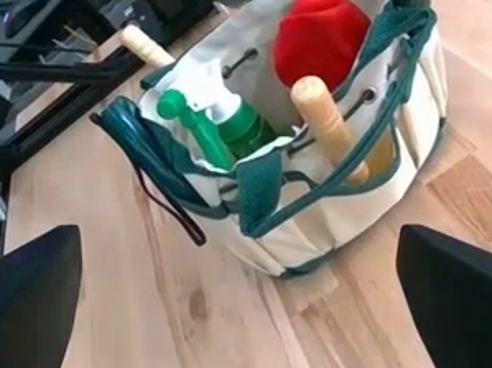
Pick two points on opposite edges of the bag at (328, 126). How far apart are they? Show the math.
Actual span ≈ 18.1 cm
Edge pixels: (233, 15), (394, 204)
Span in pixels = √((394 - 233)² + (204 - 15)²) = 248 px
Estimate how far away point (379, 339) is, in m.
0.330
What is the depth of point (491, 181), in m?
0.348
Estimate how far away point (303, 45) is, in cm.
30.9
